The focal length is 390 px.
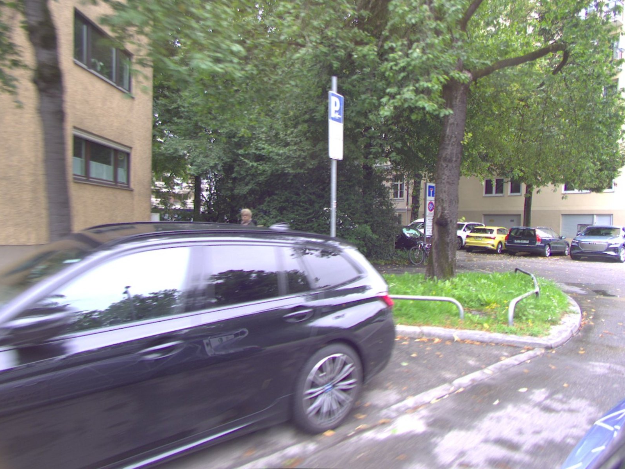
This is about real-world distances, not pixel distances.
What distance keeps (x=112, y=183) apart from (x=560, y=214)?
28.7m

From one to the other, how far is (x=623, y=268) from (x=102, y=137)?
55.9ft

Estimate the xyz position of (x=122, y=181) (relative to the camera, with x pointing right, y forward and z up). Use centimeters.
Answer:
(-573, 1141, 152)

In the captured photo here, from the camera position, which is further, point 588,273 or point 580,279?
point 588,273

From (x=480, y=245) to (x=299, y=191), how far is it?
1252 centimetres

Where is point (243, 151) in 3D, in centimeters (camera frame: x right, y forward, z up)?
(-235, 1309, 273)

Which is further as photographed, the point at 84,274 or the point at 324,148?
the point at 324,148

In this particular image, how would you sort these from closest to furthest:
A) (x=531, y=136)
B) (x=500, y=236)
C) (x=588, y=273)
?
1. (x=588, y=273)
2. (x=531, y=136)
3. (x=500, y=236)

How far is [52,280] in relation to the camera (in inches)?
119

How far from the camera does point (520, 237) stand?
1967 centimetres

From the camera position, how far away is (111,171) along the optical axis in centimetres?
1103

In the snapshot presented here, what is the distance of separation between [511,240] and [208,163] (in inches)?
604

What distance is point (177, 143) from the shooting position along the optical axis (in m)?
13.9

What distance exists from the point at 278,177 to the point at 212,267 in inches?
385

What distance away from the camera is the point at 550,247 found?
762 inches

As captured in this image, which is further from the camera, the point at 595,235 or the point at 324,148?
the point at 595,235

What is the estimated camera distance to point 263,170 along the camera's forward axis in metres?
13.4

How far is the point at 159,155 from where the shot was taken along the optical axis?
15.7 meters

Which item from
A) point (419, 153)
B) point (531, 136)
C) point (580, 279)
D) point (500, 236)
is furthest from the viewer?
point (500, 236)

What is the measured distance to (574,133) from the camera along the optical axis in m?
11.1

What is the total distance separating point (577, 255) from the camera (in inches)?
722

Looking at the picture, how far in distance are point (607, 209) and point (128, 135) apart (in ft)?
93.8

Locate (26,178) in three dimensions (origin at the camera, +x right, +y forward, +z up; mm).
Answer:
(-6021, 7898, 1145)
